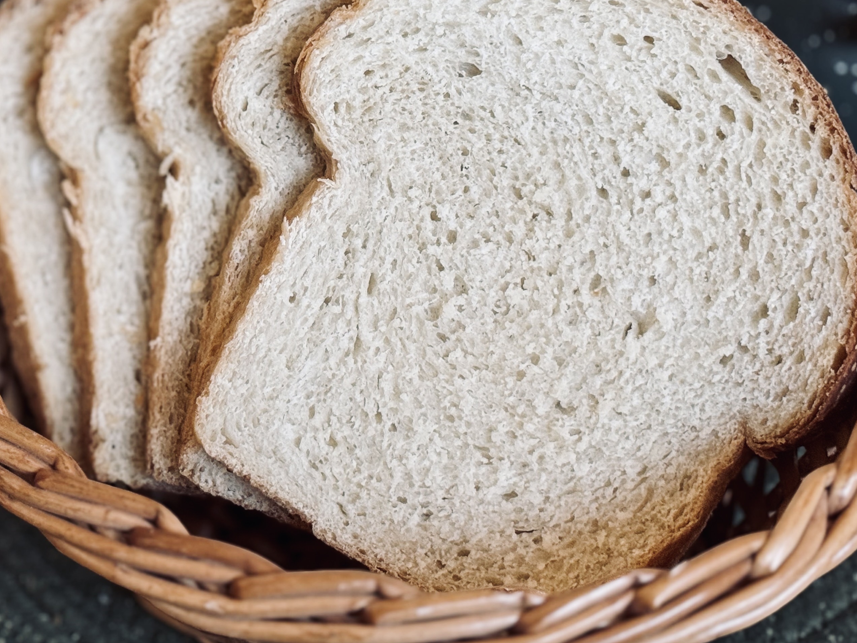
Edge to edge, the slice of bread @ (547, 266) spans 11.0 cm.
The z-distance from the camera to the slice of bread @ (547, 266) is 29.0 cm.
